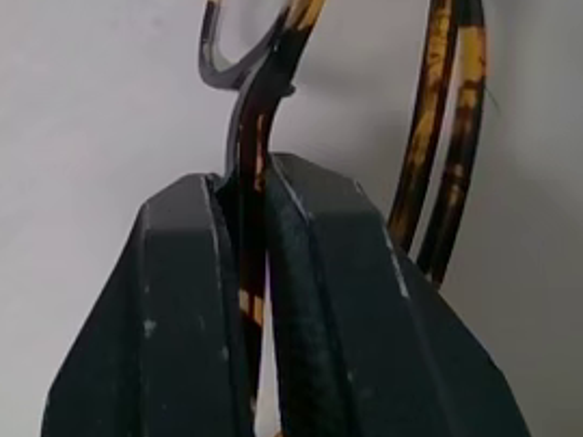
Operator: Compute the depth of pixel [147, 277] in camera coordinates. Answer in cm. Return JSON.
Robot: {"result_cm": 7.2}
Operator: Would pixel [150, 308] be farther from the viewpoint than pixel [253, 163]? Return JSON.
Robot: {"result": false}
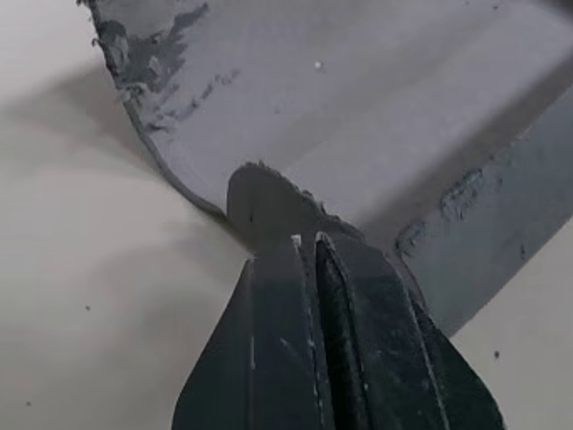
Operator: Compute the depth of pixel [219, 4] in camera coordinates. Answer in cm. Return JSON.
Robot: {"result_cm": 16.7}
Operator: Would pixel [350, 392] be farther from the viewpoint than pixel [145, 93]? Return JSON.
Robot: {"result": false}
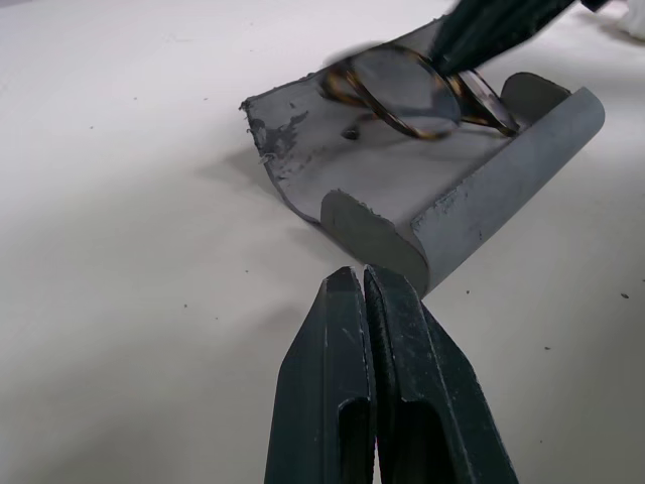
Operator: Compute the depth of pixel [378, 318] in camera coordinates. Answer in cm. Return JSON.
Robot: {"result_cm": 7.3}
Operator: Would pixel [508, 105] be farther from the viewpoint than pixel [355, 73]? Return JSON.
Robot: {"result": true}
